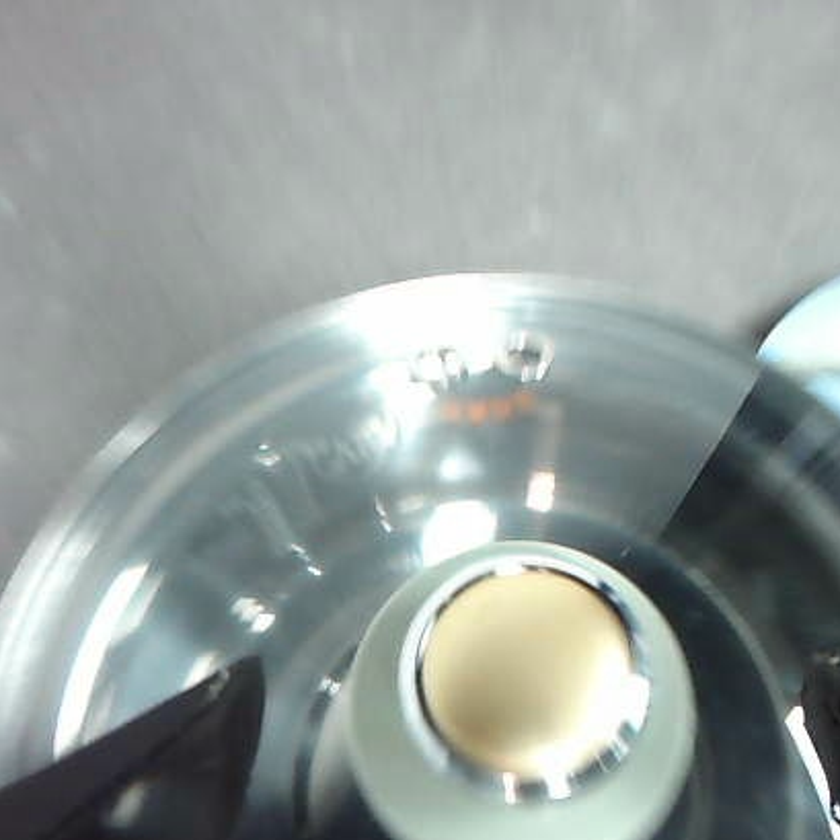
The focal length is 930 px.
The lid at (537, 549) sits 7.3 inches from the camera.
